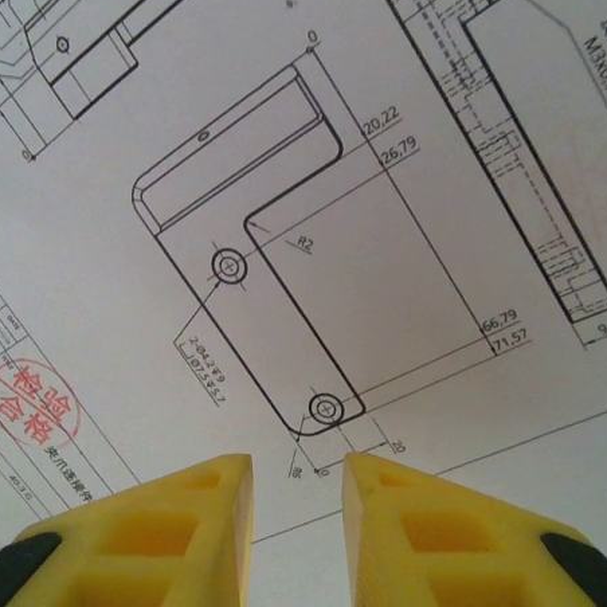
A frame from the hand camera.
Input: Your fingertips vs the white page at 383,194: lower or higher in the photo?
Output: lower
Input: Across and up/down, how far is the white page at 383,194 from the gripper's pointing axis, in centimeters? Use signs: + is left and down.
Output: (-1.5, -4.6)
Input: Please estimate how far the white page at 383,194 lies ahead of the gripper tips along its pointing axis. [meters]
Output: 0.022
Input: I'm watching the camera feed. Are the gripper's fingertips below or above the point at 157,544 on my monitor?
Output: above
